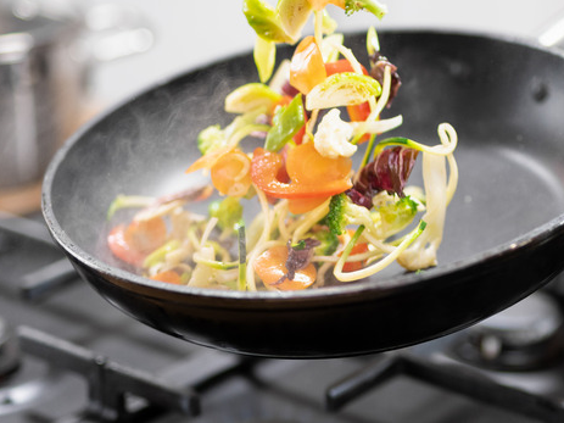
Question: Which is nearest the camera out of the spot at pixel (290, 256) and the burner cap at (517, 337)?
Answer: The spot at pixel (290, 256)

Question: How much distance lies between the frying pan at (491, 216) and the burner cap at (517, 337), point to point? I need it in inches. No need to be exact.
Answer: Around 5 inches

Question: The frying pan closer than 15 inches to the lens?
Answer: No

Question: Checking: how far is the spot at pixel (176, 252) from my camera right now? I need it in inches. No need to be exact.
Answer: Around 28 inches

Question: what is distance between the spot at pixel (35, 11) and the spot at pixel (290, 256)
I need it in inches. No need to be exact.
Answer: Around 20 inches

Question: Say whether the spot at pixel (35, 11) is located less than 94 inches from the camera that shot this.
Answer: Yes

